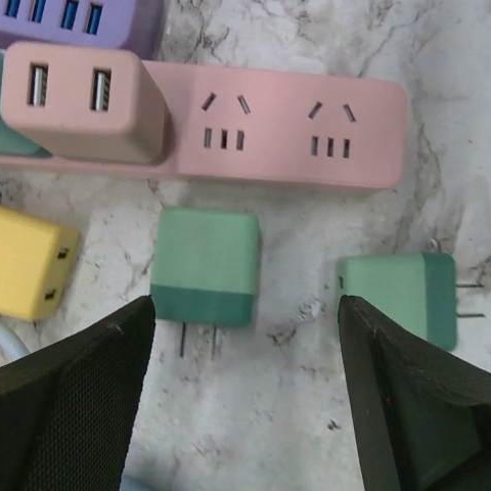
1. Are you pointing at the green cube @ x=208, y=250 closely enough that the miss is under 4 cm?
Yes.
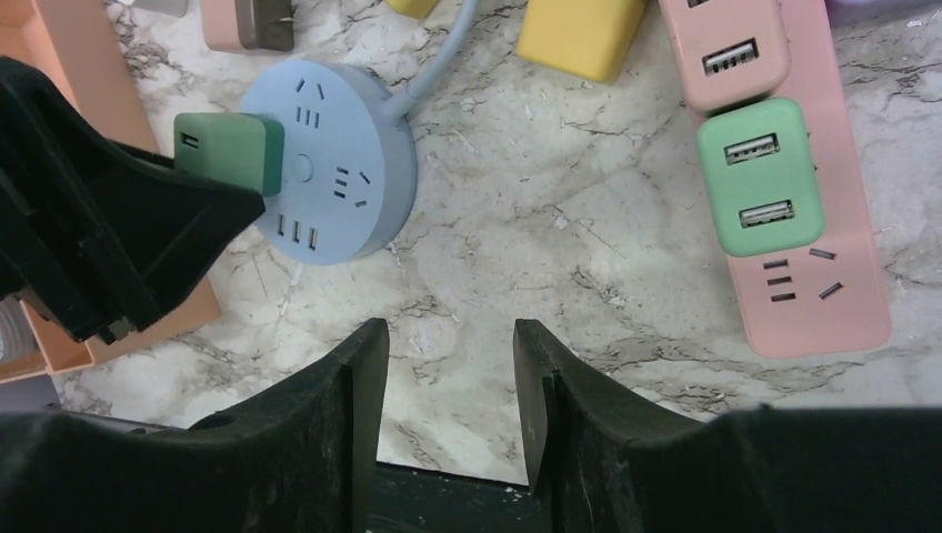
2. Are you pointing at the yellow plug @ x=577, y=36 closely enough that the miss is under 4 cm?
No.
